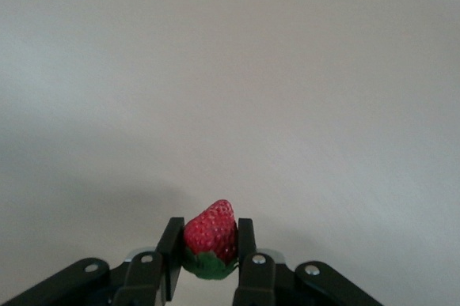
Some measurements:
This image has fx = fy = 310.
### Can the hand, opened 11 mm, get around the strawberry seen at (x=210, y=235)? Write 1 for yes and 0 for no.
0

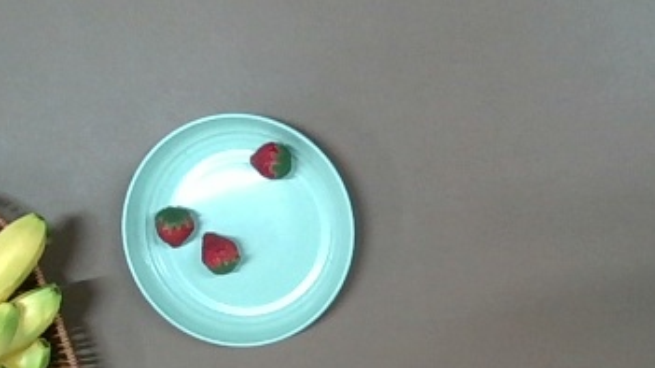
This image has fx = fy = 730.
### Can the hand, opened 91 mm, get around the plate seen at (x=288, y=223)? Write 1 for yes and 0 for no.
0

